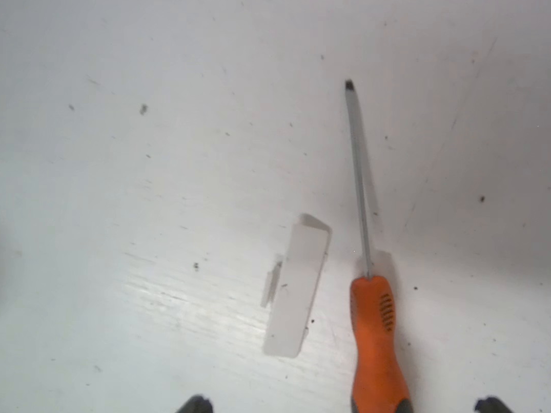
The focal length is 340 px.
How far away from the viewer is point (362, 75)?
0.138 m

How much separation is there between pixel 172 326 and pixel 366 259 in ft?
0.318

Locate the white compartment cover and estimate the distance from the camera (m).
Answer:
(298, 287), 0.153 m

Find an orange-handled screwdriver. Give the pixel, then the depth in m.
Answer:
(380,378), 0.128 m

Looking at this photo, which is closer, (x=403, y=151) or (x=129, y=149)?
(x=403, y=151)

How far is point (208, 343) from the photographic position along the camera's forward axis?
6.69 inches

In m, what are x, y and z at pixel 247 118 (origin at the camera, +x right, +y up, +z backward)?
(-0.010, 0.034, -0.152)

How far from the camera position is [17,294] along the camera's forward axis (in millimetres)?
192

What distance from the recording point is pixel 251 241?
0.518ft

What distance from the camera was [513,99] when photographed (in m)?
0.123

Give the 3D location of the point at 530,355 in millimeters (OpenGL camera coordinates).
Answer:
(112, -61, -132)

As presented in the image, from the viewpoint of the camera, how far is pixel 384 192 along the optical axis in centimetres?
14.0

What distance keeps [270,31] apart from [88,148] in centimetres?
9.4

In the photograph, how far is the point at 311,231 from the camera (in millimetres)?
149

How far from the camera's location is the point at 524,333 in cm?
13.2

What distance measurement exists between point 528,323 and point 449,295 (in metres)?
0.036

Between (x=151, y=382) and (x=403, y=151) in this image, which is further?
(x=151, y=382)

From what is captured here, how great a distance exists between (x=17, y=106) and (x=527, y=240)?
22.9 centimetres

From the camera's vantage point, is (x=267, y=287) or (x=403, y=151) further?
(x=267, y=287)
